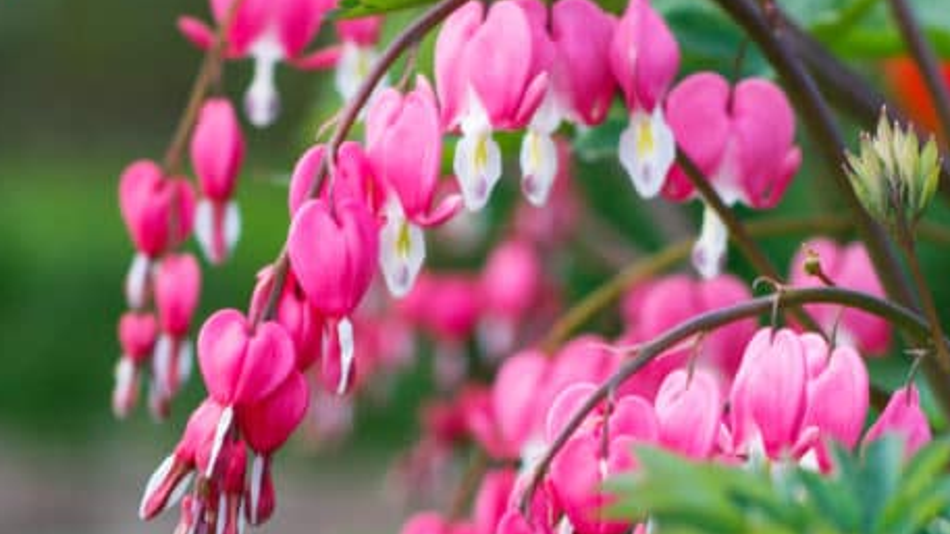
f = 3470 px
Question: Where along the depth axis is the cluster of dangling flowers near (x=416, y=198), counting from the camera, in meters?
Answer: 0.696 m

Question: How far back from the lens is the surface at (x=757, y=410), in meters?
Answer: 0.698 m

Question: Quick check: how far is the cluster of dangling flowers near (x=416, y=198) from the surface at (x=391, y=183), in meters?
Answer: 0.006 m

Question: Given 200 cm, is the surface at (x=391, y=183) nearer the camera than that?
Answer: yep

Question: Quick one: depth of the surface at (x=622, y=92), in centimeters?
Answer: 72.5 cm

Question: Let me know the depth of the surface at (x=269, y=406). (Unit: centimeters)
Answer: 69.8 cm

